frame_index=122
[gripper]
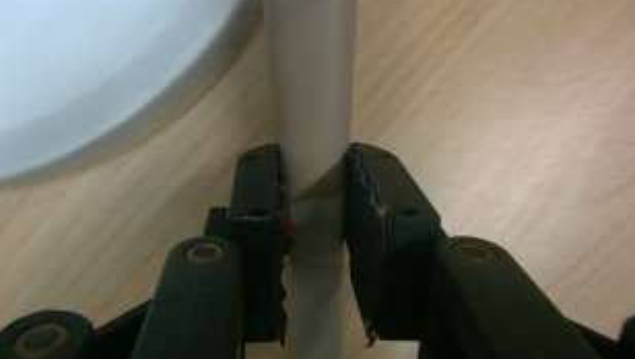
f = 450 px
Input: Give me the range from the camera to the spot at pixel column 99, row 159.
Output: 126 millimeters
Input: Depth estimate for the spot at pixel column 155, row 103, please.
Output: 119 millimeters
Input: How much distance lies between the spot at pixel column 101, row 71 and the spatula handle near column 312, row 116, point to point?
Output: 71 millimeters
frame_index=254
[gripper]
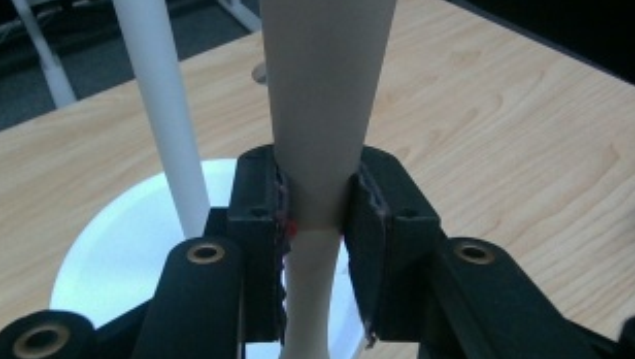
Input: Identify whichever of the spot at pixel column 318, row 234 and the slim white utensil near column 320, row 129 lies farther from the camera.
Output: the spot at pixel column 318, row 234
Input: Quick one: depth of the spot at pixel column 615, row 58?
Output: 1272 millimeters
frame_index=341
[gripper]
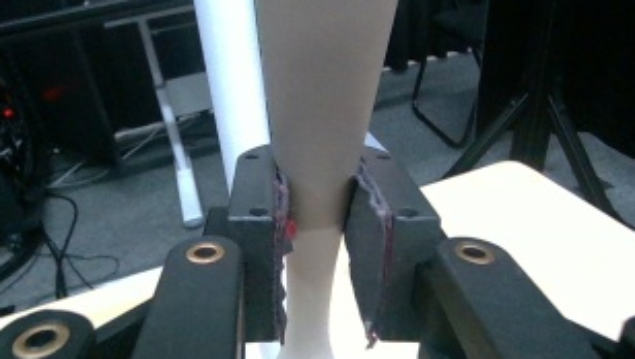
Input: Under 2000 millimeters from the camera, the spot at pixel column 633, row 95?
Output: yes
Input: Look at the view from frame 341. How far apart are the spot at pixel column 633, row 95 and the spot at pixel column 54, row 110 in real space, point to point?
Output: 1901 millimeters
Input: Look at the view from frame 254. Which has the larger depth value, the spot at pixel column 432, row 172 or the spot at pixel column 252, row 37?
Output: the spot at pixel column 252, row 37
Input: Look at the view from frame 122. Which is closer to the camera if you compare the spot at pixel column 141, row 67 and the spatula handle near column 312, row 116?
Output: the spatula handle near column 312, row 116
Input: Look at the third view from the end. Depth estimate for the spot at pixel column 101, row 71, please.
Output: 118 millimeters
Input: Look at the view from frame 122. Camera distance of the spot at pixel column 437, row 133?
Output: 129 millimeters
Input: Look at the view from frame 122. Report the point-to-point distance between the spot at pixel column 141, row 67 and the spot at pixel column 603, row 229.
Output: 134 millimeters
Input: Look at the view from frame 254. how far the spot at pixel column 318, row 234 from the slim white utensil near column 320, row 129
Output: 31 millimeters
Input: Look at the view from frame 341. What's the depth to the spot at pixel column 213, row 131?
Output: 1901 millimeters
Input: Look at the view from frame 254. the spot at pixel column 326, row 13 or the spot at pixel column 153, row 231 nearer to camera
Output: the spot at pixel column 326, row 13
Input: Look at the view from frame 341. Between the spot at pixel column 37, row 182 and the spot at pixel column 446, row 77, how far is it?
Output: 1804 millimeters
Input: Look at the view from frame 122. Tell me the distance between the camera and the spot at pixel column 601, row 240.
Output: 130 millimeters
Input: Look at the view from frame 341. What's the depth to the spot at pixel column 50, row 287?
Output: 1229 millimeters
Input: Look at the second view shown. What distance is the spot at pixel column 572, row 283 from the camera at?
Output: 305 millimeters
